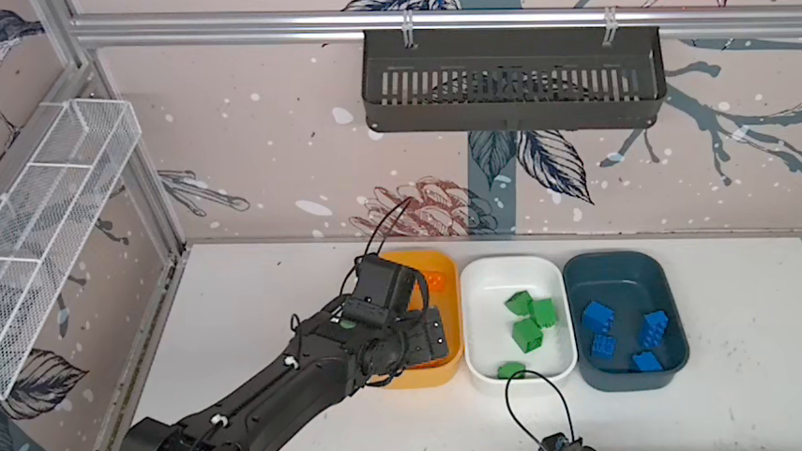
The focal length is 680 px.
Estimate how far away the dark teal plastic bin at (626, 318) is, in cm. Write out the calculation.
Edges: (572, 328), (681, 308)
True size ≈ 17.0 cm
Apparent size = √((681 - 572)² + (328 - 308)²) = 111 px
Depth = focal length × true size / apparent size = 680 × 17.0 / 111 = 104.1 cm
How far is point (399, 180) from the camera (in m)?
1.186
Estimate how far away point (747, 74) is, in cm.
103.3
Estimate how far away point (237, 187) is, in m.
1.192
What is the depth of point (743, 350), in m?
1.083
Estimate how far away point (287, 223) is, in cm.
125.4
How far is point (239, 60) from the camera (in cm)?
102.2
